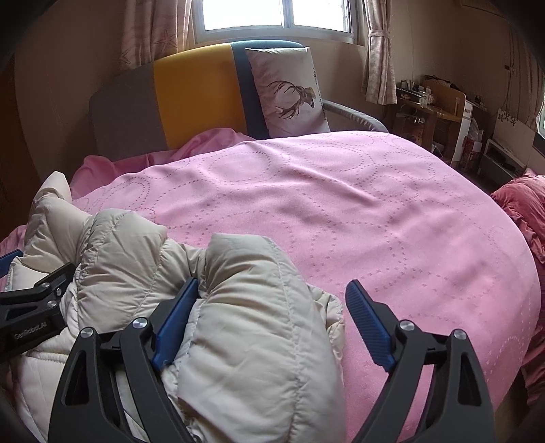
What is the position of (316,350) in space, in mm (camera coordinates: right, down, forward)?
(19, 53, 79)

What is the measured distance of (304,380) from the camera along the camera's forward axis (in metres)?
0.066

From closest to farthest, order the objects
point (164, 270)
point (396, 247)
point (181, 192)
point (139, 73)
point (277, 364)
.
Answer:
point (277, 364)
point (164, 270)
point (396, 247)
point (181, 192)
point (139, 73)

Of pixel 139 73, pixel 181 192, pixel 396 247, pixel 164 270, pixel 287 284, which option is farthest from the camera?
pixel 139 73

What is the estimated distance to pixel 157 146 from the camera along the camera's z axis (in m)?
0.823

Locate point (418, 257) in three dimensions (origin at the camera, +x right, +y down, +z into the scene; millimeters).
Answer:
(152, 31, 180)

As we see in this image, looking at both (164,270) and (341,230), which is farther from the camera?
(341,230)

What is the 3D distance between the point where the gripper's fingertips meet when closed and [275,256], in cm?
2.4

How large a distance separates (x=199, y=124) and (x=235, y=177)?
2.351ft

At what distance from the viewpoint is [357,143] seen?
1.251ft

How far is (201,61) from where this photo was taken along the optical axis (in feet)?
2.317

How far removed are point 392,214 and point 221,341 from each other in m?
0.239

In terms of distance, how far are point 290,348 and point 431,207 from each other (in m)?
0.278

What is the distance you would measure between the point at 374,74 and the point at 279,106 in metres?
0.897

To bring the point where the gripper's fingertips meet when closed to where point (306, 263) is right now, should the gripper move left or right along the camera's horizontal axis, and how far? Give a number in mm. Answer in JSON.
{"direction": "right", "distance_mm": 30}

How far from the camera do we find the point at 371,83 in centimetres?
110.7

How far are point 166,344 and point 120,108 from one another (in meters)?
1.104

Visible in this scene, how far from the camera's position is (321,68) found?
109.1 cm

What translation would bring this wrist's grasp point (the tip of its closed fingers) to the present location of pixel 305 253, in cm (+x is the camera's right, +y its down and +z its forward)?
(3.1, -1.2, 7.3)

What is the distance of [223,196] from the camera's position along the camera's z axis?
0.276 m

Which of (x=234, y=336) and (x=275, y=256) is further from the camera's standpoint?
(x=275, y=256)

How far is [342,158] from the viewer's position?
13.10 inches

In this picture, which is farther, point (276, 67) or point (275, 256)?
point (276, 67)

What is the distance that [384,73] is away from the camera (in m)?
0.985

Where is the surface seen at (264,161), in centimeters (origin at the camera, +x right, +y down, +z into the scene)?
(-1.4, -10.9, 33.4)

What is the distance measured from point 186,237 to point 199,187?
97 millimetres

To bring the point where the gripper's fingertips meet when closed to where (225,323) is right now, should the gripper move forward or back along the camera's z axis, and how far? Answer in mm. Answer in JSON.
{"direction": "back", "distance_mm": 47}
